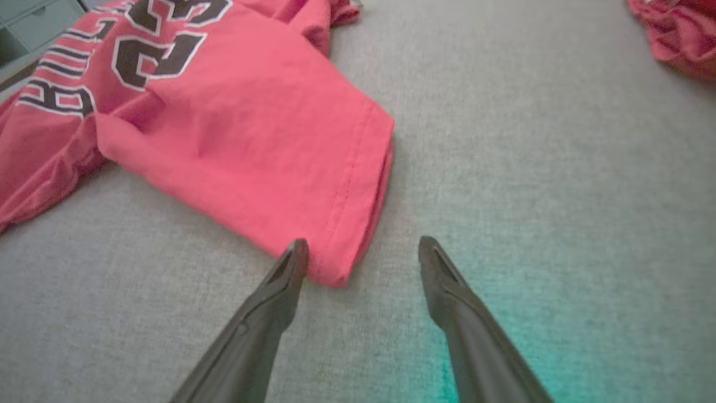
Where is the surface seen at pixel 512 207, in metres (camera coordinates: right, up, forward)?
(0.062, -0.003, 0.111)

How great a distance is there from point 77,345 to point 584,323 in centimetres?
19.8

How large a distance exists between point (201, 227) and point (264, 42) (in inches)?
4.46

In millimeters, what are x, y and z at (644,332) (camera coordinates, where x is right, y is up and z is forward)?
(92, -41, 80)

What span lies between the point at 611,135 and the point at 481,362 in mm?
128

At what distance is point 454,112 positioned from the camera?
146 millimetres

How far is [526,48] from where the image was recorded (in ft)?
0.58

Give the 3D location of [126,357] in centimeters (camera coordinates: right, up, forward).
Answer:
(-9.3, -6.2, 10.3)

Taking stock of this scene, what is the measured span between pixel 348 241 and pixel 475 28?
18.8 centimetres

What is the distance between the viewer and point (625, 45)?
0.17m

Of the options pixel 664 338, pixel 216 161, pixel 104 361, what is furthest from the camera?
pixel 216 161

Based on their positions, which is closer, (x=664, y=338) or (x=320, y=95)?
(x=664, y=338)

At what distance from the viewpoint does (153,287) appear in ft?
0.38

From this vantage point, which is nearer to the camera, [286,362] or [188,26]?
[286,362]

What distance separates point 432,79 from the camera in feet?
0.54

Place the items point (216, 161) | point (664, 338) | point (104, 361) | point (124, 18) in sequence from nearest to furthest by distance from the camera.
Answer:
point (664, 338)
point (104, 361)
point (216, 161)
point (124, 18)

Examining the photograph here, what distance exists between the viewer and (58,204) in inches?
6.28

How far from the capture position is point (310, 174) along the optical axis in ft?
0.40

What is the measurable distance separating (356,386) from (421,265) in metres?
0.05

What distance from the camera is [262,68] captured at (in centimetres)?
15.0

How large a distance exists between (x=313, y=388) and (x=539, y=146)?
0.449 feet

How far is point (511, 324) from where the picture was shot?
88 millimetres
